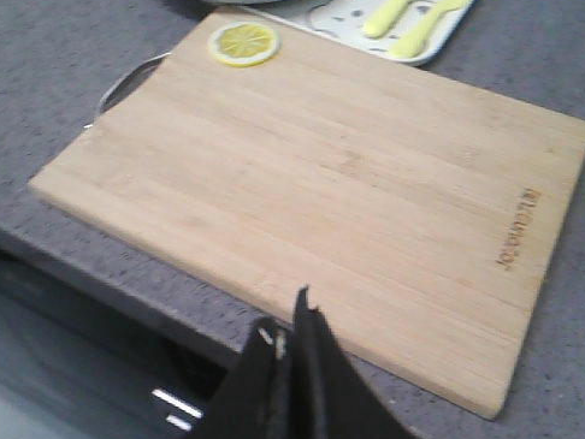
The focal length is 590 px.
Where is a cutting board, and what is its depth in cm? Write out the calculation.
Pixel: (332, 184)
Edge pixels: (94, 123), (545, 272)
Size in pixels = sqrt((545 - 94)^2 + (272 - 123)^2) = 475 px
Actual size ≈ 32.5 cm
Depth = focal length * actual size / size in pixels = 590 * 32.5 / 475 = 40.4 cm
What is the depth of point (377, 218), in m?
0.384
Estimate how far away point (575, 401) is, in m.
0.326
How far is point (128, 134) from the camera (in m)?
0.436
